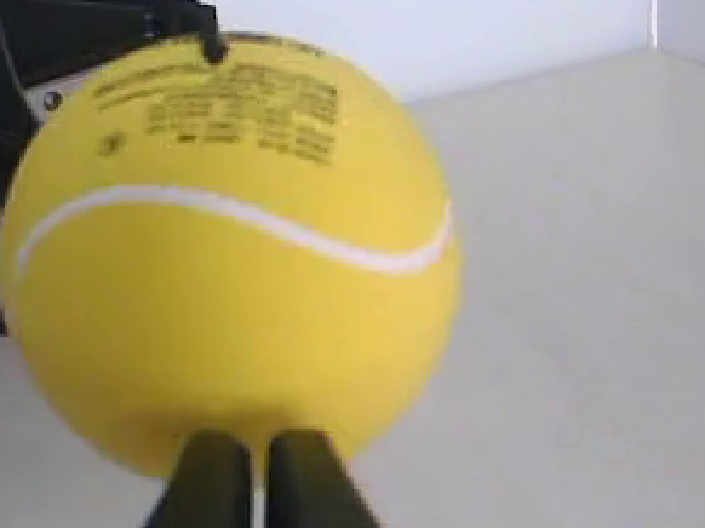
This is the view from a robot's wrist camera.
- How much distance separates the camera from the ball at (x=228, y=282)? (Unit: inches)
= 4.6
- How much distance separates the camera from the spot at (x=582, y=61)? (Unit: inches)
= 39.7
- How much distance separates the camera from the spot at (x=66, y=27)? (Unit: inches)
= 8.6
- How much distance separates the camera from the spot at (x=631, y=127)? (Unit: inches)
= 34.4
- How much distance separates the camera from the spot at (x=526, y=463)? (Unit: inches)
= 20.8
